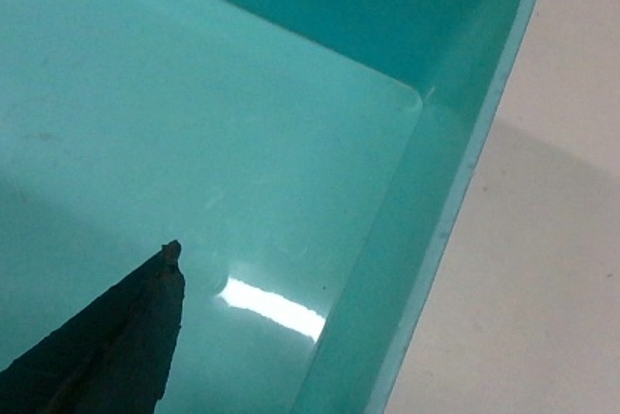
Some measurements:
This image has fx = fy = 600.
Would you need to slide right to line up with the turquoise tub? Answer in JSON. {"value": false}
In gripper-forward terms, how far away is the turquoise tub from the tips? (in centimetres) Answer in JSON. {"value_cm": 18.1}
